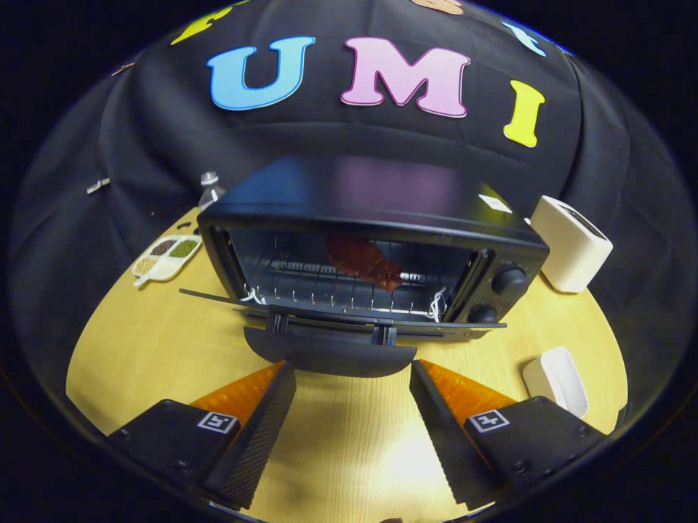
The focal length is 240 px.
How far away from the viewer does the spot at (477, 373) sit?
24.7 centimetres

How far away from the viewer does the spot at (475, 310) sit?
21.3 centimetres

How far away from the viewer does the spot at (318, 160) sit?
30.0 centimetres

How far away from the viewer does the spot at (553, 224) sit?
38.9 centimetres

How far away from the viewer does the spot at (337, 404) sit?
21.0 centimetres

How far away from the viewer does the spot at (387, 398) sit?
21.3 centimetres

